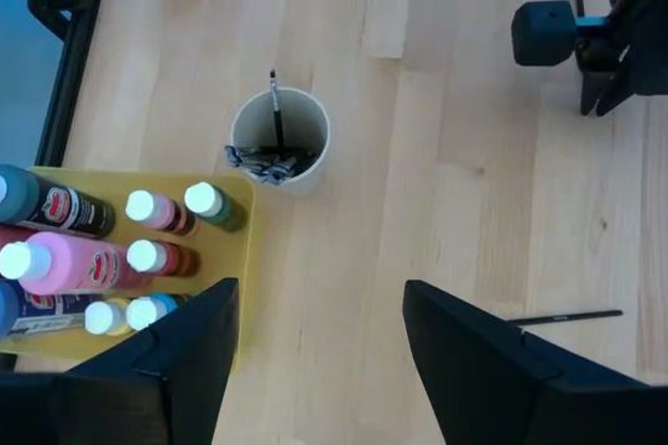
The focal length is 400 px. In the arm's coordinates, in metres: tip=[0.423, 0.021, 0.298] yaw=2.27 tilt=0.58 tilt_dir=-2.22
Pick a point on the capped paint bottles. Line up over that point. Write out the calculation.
Capped paint bottles: pixel (58, 252)
Going straight down, the gripper lands at: (338, 310)
Gap right in the picture ≈ -0.210 m
Gap up in the picture ≈ 0.042 m
Picture right, in the arm's axes = (cos(yaw), sin(yaw)) = (cos(2.27), sin(2.27)) = (-0.644, 0.765)
Picture up, in the arm's axes = (-sin(yaw), cos(yaw)) = (-0.765, -0.644)
Move = gap right * picture right + gap up * picture up = -0.210 * (-0.644, 0.765) + 0.042 * (-0.765, -0.644) = (0.103, -0.188) m
New position = tip + move = (0.423, 0.021) + (0.103, -0.188) = (0.526, -0.167) m
Distance to move = sqrt(0.103^2 + (-0.188)^2) = 0.214 m
Lined up to begin with (within 0.02 m)? 0.214 >= 0.02, so no
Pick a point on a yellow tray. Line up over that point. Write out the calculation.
Yellow tray: pixel (226, 252)
Going straight down, the gripper lands at: (338, 310)
Gap right in the picture ≈ -0.117 m
Gap up in the picture ≈ 0.062 m
Picture right, in the arm's axes = (cos(yaw), sin(yaw)) = (cos(2.27), sin(2.27)) = (-0.644, 0.765)
Picture up, in the arm's axes = (-sin(yaw), cos(yaw)) = (-0.765, -0.644)
Move = gap right * picture right + gap up * picture up = -0.117 * (-0.644, 0.765) + 0.062 * (-0.765, -0.644) = (0.028, -0.129) m
New position = tip + move = (0.423, 0.021) + (0.028, -0.129) = (0.451, -0.108) m
Distance to move = sqrt(0.028^2 + (-0.129)^2) = 0.132 m
Lined up to begin with (within 0.02 m)? 0.132 >= 0.02, so no
